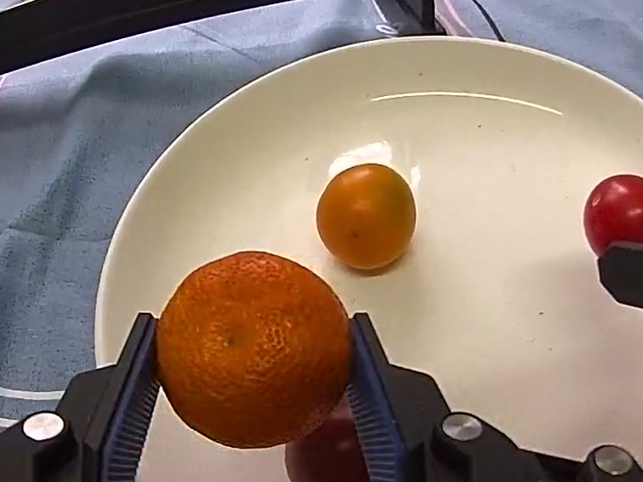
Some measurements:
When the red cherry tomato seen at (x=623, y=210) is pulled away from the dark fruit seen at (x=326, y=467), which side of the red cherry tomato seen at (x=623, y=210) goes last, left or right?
left
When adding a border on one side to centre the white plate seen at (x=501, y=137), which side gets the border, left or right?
right
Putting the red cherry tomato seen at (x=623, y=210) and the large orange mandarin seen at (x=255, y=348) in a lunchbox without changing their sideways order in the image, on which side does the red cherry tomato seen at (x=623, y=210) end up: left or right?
right
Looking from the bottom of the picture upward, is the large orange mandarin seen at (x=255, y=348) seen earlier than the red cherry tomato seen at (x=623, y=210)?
yes
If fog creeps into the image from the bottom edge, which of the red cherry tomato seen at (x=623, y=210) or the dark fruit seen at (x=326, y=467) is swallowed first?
the dark fruit
